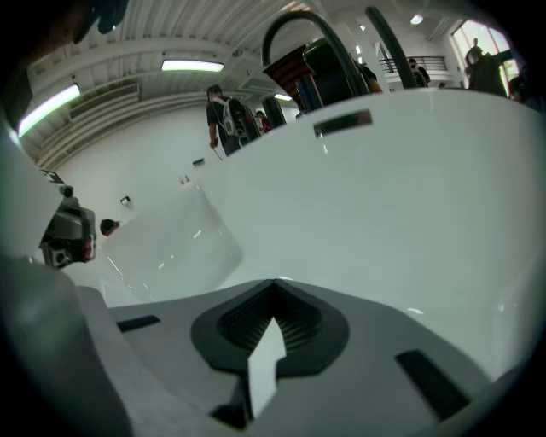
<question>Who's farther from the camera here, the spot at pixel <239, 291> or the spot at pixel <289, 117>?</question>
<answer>the spot at pixel <289, 117></answer>
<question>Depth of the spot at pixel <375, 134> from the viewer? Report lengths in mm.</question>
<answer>~135mm</answer>
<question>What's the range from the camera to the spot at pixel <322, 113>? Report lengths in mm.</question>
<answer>~167mm</answer>
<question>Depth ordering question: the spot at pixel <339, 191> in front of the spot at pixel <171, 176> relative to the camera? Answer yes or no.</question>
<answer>yes</answer>
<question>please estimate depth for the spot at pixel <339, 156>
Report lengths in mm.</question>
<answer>~185mm</answer>
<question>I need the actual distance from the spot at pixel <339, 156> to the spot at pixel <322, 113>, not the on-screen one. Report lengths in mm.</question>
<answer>~77mm</answer>
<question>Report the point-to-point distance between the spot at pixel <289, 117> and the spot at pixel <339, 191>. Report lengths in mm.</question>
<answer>~4386mm</answer>
